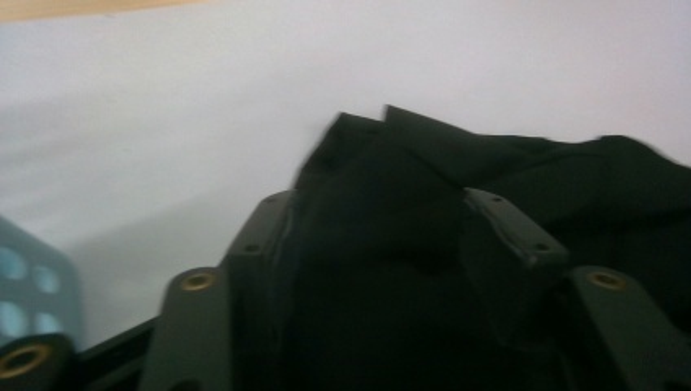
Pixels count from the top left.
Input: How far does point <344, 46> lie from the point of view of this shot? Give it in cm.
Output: About 20.2 cm
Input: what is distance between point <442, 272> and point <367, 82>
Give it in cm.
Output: About 11.0 cm
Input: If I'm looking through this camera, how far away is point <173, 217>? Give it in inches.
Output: About 5.7 in
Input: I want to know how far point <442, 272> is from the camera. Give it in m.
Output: About 0.137 m
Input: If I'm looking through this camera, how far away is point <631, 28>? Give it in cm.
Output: About 24.8 cm
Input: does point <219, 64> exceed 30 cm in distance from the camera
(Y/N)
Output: N
